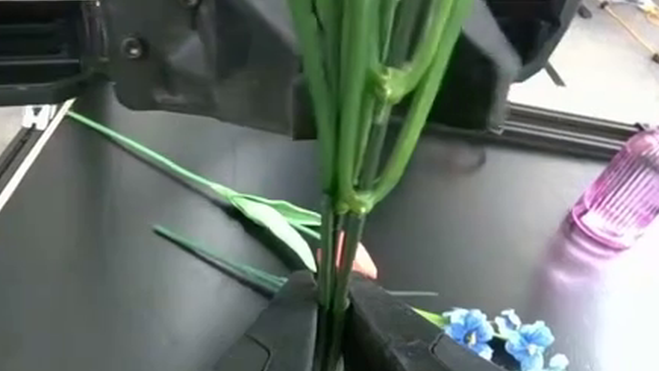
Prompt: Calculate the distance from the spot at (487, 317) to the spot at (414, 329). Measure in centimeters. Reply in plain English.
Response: A straight line from the spot at (487, 317) to the spot at (414, 329) would be 33.6 cm long.

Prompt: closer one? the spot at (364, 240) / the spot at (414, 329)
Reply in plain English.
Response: The spot at (364, 240) and the spot at (414, 329) differ in depth, and the closer of them is the spot at (414, 329).

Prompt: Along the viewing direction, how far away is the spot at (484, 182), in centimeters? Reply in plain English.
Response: The spot at (484, 182) sits 52.8 cm from the camera.

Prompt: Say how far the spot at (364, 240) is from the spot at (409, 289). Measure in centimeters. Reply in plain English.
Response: The spot at (409, 289) lies at a distance from the spot at (364, 240) of about 5.8 cm.

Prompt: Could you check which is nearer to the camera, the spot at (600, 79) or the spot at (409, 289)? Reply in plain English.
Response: Measured from the camera, the closer of the spot at (600, 79) and the spot at (409, 289) is the spot at (409, 289).

